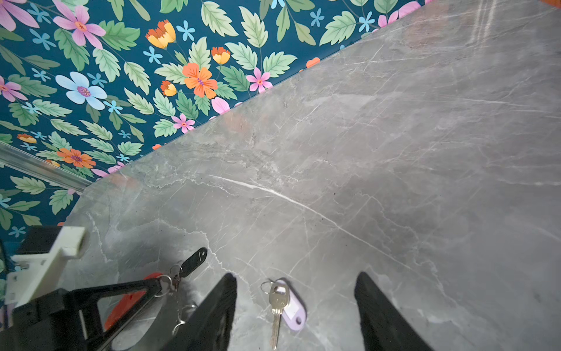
From the lens, the spot at pixel (487, 287) is about 15 centimetres away.
Between the spot at pixel (231, 317) and the spot at pixel (196, 209), the one more in the foreground is the spot at pixel (231, 317).
In this photo, of the black oval tag located at (194, 261) and the key located at (279, 303), the one closer to the camera is the key.
The depth at the spot at pixel (141, 325) is 27 centimetres.
The spot at pixel (487, 287) and the black oval tag located at (194, 261) are 32 centimetres apart.
